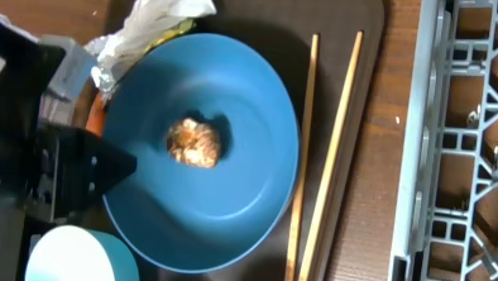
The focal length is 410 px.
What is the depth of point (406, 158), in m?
0.234
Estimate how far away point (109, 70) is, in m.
0.407
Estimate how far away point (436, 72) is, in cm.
26.6
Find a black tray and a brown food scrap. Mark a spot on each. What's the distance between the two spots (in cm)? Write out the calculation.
Black tray: at (281, 0), depth ≈ 37.7 cm
Brown food scrap: at (195, 144), depth ≈ 36.9 cm
Offset in the image plane ≈ 15.4 cm
Depth offset = 37.7 − 36.9 = 0.8 cm
Straight-line distance = √(offset in the image plane² + depth offset²) = √(15.4² + 0.8²) = 15.4 cm
